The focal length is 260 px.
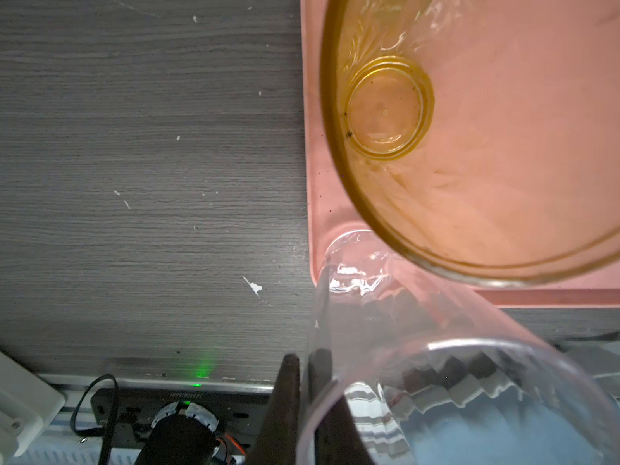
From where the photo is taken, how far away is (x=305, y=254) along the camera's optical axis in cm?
21.5

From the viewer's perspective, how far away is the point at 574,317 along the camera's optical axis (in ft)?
0.737

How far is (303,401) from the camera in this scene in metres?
0.073

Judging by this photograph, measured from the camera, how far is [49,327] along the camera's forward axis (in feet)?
0.813

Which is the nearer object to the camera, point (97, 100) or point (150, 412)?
point (97, 100)

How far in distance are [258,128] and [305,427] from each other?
6.64 inches

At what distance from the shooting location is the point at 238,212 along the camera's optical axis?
0.205m

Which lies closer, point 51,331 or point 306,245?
point 306,245

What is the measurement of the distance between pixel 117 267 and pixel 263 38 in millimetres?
210

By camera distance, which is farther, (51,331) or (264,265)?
(51,331)

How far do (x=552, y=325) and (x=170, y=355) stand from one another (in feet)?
1.131

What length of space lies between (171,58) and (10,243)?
0.688 ft

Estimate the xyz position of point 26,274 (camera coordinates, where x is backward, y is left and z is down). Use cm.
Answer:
(-22.9, 25.5, 3.5)

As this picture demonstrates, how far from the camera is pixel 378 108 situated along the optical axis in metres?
0.176

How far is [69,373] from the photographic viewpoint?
26.6 cm

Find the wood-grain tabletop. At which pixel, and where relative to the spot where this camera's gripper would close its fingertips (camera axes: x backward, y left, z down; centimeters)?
(105, 161), offset (-9.9, 15.5, -9.9)

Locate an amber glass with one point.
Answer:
(387, 109)

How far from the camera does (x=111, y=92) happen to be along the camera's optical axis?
17.9 centimetres

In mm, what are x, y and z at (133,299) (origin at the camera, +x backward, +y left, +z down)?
(-234, 161, 56)
